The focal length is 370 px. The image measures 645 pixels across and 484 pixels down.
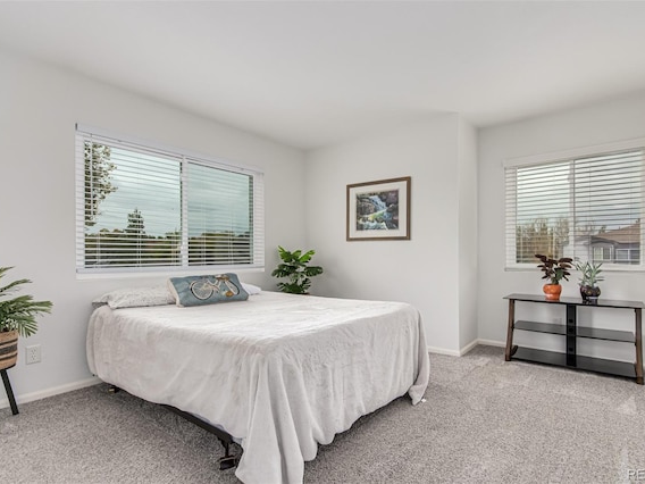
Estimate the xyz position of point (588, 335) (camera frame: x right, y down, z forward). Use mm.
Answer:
(2290, 805, 3097)

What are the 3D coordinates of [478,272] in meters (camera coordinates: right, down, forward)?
(1.78, 0.34, 4.15)

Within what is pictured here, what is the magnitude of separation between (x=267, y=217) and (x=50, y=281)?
2.22 meters

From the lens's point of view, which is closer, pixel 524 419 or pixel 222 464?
pixel 222 464

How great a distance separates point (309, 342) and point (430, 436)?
36.8 inches

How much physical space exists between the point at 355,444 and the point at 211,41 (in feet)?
8.57

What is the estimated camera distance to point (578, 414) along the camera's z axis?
231 cm

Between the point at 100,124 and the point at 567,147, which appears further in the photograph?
the point at 567,147

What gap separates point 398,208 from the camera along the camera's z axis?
411 cm

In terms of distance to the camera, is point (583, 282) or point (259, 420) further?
point (583, 282)

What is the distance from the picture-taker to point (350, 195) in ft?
14.9

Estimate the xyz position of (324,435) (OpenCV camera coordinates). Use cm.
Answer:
(1, 94, 179)

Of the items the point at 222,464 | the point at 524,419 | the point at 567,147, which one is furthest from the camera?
the point at 567,147

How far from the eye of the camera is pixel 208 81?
302 centimetres

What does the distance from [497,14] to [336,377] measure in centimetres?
227

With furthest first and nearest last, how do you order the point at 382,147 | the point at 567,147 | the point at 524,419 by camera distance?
the point at 382,147 → the point at 567,147 → the point at 524,419

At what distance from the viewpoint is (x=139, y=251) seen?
3320 millimetres

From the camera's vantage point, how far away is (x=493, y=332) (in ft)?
13.3

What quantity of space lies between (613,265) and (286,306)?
3042 millimetres

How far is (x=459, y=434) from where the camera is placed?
2.08 metres

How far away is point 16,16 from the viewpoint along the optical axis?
2.26 m

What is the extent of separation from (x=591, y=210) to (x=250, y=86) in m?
3.38

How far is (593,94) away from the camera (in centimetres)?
321
